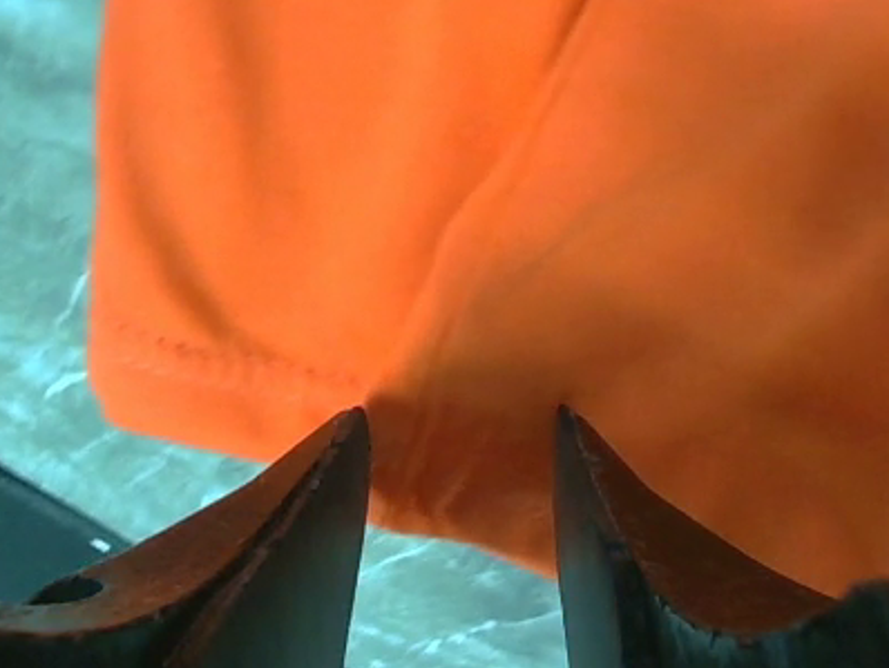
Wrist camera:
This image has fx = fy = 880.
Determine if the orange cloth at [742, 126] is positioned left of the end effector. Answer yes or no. No
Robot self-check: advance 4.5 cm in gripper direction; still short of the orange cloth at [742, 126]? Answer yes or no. No
